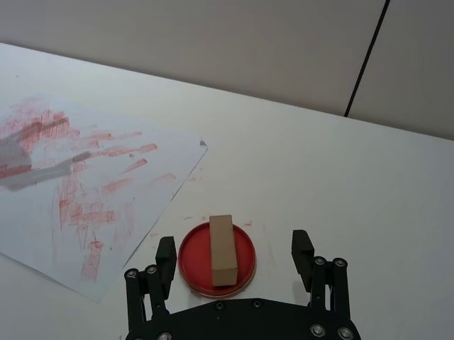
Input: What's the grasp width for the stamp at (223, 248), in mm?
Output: About 20 millimeters
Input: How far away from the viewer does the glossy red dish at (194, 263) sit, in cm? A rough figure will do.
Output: About 24 centimeters
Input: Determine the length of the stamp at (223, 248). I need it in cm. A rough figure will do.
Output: About 6 centimeters
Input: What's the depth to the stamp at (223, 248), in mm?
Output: About 223 millimeters
